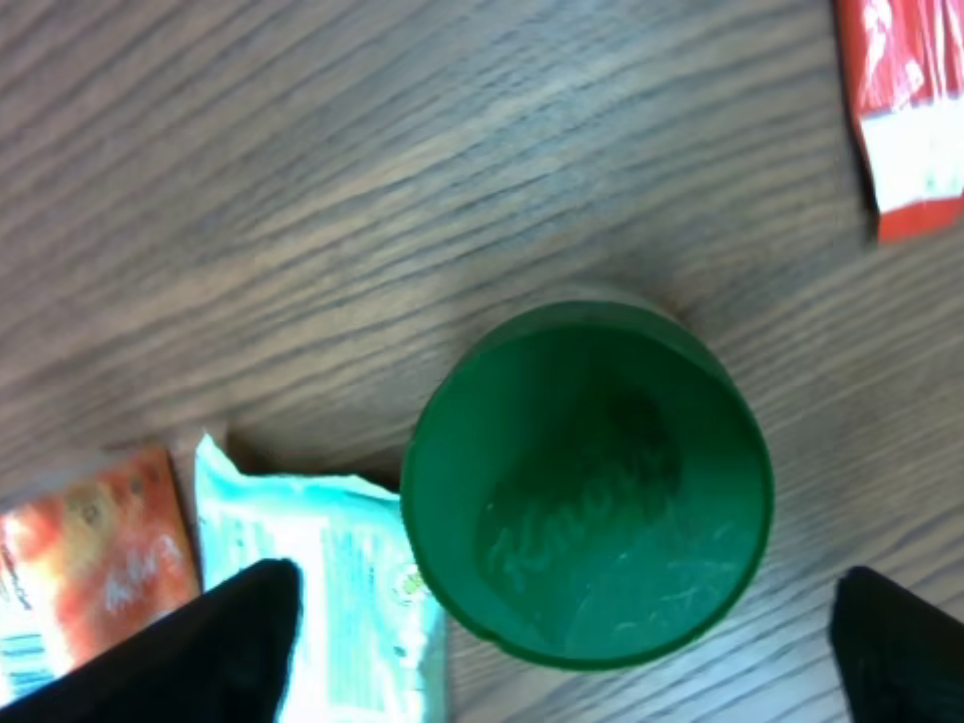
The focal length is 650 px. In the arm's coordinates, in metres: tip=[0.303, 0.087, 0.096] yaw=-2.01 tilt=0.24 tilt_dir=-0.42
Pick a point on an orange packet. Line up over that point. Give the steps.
Orange packet: pixel (69, 569)
Going straight down, the gripper lands at: (570, 546)
Error right in the image: about -0.125 m
Error up in the image: about -0.030 m
Image right, in the arm's axes = (cos(yaw), sin(yaw)) = (cos(-2.01), sin(-2.01)) = (-0.425, -0.905)
Image up, in the arm's axes = (-sin(yaw), cos(yaw)) = (0.905, -0.425)
Move = error right * image right + error up * image up = -0.125 * (-0.425, -0.905) + (-0.030) * (0.905, -0.425) = (0.026, 0.126) m
Target = tip + move = (0.303, 0.087) + (0.026, 0.126) = (0.329, 0.213) m
Distance to move = sqrt(0.026^2 + 0.126^2) = 0.129 m
Lined up already (within 0.02 m)? 0.129 >= 0.02, so no
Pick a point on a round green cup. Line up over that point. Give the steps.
Round green cup: pixel (587, 470)
Going straight down, the gripper lands at: (570, 546)
Error right in the image: about 0.003 m
Error up in the image: about 0.014 m
Image right, in the arm's axes = (cos(yaw), sin(yaw)) = (cos(-2.01), sin(-2.01)) = (-0.425, -0.905)
Image up, in the arm's axes = (-sin(yaw), cos(yaw)) = (0.905, -0.425)
Move = error right * image right + error up * image up = 0.003 * (-0.425, -0.905) + 0.014 * (0.905, -0.425) = (0.011, -0.009) m
Target = tip + move = (0.303, 0.087) + (0.011, -0.009) = (0.314, 0.078) m
Distance to move = sqrt(0.011^2 + (-0.009)^2) = 0.014 m
Lined up already (within 0.02 m)? 0.014 < 0.02, so yes
